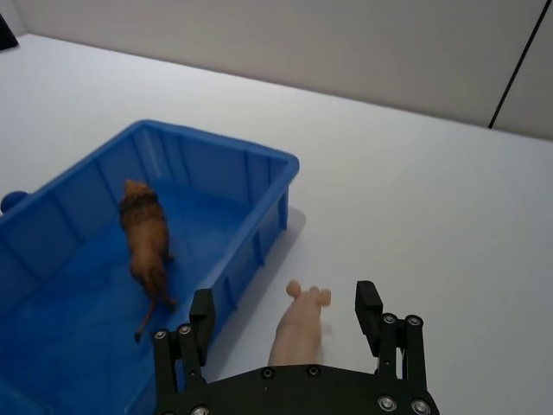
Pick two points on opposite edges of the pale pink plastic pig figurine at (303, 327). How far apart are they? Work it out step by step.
Actual span ≈ 2.6 cm
Edges: (279, 322), (320, 332)
Span in the image = √((320 − 279)² + (332 − 322)²) = 42 px
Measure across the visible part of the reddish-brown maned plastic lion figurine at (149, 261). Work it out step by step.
Actual span ≈ 9.7 cm
Edges: (137, 182), (156, 305)
Span in the image = √((156 − 137)² + (305 − 182)²) = 124 px
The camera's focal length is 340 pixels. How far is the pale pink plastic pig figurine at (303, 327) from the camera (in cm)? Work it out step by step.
Distance = focal length × actual span ÷ span in the image = 340 × 2.6 ÷ 42 = 21.0 cm
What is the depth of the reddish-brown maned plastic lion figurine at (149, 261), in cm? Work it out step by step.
Distance = focal length × actual span ÷ span in the image = 340 × 9.7 ÷ 124 = 26.6 cm
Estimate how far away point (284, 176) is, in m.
0.28
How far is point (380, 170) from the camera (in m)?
0.39
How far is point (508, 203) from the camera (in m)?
0.35
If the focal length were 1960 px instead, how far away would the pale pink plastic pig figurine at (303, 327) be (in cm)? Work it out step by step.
Distance = focal length × actual span ÷ span in the image = 1960 × 2.6 ÷ 42 = 121.3 cm
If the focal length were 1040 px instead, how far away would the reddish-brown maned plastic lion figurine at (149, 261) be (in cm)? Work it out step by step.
Distance = focal length × actual span ÷ span in the image = 1040 × 9.7 ÷ 124 = 81.4 cm
